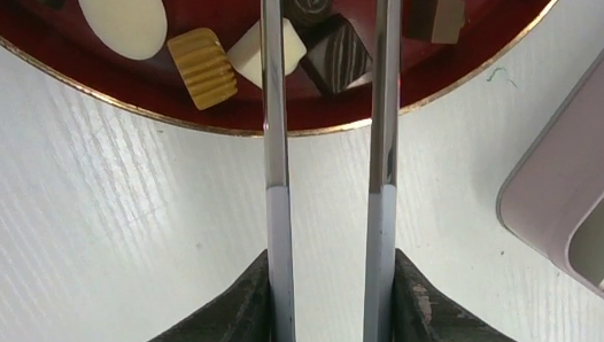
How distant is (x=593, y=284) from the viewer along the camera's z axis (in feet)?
0.766

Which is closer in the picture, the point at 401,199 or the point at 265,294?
the point at 265,294

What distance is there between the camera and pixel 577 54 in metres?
0.247

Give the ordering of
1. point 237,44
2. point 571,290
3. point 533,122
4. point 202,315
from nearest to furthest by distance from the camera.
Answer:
point 202,315 → point 237,44 → point 533,122 → point 571,290

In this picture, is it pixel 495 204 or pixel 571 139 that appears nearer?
pixel 571 139

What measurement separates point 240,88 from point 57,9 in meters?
0.072

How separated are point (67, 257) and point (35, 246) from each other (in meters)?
0.014

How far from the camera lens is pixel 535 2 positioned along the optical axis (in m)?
0.211

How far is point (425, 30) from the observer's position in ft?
0.680

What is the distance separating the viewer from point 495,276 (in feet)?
0.924

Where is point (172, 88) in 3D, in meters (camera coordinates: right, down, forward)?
(-0.051, -0.033, 0.205)

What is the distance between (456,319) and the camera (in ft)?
0.288

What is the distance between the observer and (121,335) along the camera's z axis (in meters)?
0.248

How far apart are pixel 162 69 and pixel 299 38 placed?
56mm

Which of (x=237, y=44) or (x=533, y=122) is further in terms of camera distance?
(x=533, y=122)

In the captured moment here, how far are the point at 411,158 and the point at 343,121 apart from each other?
5.7 cm

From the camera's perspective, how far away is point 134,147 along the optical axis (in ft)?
0.726

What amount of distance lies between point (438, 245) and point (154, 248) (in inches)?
5.79

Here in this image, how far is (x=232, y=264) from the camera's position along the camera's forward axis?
24.7cm

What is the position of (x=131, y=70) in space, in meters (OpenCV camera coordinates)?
(-0.066, -0.039, 0.201)

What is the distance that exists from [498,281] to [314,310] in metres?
0.112

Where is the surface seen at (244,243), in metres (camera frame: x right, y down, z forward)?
(-0.028, 0.036, 0.245)

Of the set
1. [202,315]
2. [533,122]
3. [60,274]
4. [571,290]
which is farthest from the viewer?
[571,290]
